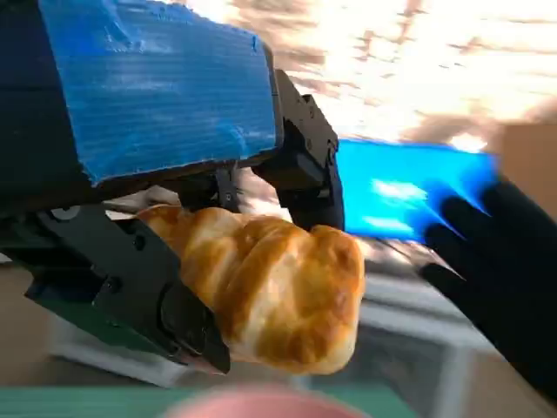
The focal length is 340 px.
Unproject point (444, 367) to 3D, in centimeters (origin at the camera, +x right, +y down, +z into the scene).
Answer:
(56.4, 52.7, 114.3)

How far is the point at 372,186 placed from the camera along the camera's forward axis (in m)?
1.15

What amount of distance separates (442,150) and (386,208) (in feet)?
0.84

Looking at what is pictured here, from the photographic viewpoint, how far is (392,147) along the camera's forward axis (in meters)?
1.13

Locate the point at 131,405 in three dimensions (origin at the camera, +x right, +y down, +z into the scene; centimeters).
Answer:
(-16.6, 22.1, 38.5)

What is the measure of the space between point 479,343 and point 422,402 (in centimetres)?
37.8

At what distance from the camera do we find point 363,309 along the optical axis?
102.0cm

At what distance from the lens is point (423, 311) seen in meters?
0.98

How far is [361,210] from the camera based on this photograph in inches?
45.50

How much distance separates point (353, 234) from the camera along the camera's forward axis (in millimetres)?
1169

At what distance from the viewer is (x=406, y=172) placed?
1120 mm

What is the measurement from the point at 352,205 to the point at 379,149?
21.0cm

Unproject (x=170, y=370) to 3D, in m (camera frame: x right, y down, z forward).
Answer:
(-0.454, 0.675, 1.437)

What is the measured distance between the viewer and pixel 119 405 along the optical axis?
381mm

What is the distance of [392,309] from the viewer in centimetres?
100.8
